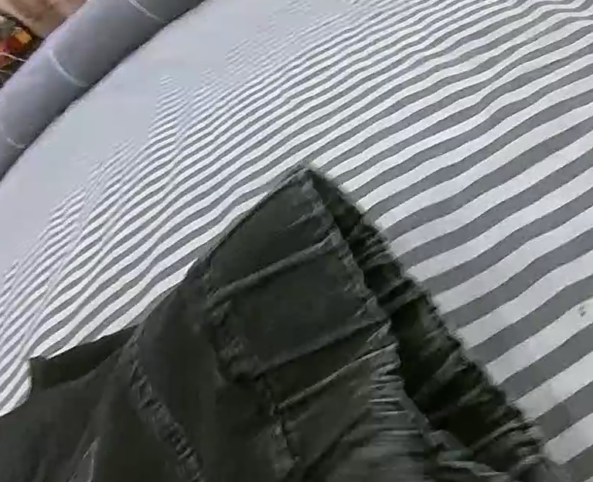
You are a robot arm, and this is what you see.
From where the camera stands, is point (x=86, y=321) or point (x=338, y=35) closer? Answer in a sentence. -> Point (x=86, y=321) is the nearer one.
In terms of depth, which comes first from the camera: point (x=127, y=319) or point (x=254, y=84)? Answer in a sentence. -> Point (x=127, y=319) sits closer.
Measure the straight-line distance from point (x=175, y=15) to point (x=127, y=319). Tell me briefly. -> Roughly 82.0 cm.
What is the depth value of point (x=563, y=390)? Answer in a sentence. -> I'd estimate 12.9 cm.
